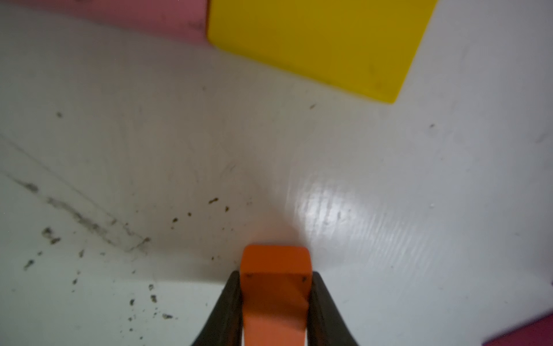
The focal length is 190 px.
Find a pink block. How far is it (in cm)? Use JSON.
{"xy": [171, 18], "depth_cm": 4.6}
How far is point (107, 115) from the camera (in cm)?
6.6
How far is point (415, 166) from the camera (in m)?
0.08
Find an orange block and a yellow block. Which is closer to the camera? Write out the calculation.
Orange block: at (275, 268), depth ≈ 7.7 cm
Yellow block: at (348, 43), depth ≈ 5.3 cm
Compare the depths: 5.3 < 7.7
Closer: yellow block
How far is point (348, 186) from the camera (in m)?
0.08
